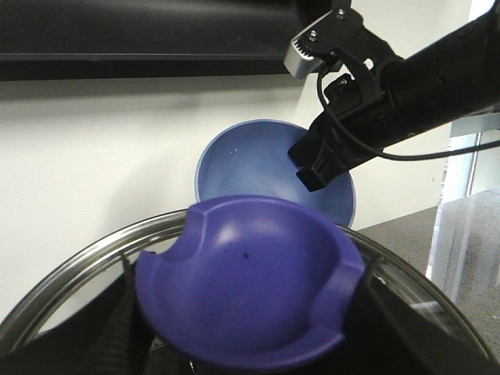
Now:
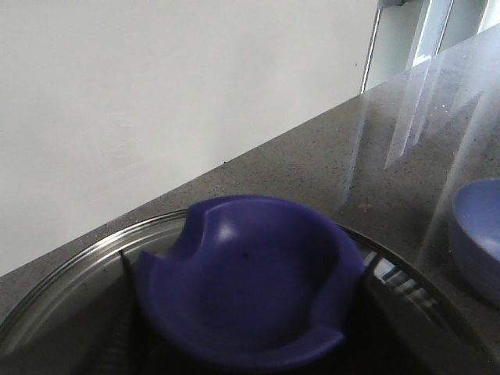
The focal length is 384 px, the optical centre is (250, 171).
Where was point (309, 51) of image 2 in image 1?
[385, 167]
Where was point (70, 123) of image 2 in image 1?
hidden
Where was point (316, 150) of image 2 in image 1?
[388, 244]
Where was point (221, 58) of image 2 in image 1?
hidden
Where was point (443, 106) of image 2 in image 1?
out of view
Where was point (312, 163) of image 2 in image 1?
hidden
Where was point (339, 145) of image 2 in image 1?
[409, 243]
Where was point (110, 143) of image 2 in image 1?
hidden
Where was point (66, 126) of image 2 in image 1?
hidden
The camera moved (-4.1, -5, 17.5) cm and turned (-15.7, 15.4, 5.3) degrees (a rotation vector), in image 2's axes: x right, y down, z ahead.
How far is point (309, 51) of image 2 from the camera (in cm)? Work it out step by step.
In image 1: (385, 167)
Lens distortion: small
With the camera's turn undone = (385, 167) rotated by (15.7, -15.4, -5.3) degrees = (274, 54)
Shift in x = 274 - 309 = -35 px
Pixels from centre = 274 - 250 = 24 px
Depth = (focal length · move right - pixels from centre · move ahead) / shift = (384 · (-4.1) - 24 · 17.5) / (-35) = (-1574.4 - 420) / (-35) = -1994.4 / (-35) = 57.0 cm
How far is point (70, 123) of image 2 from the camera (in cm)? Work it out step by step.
In image 1: hidden, so can't triangulate
Depth ≈ 33.9 cm
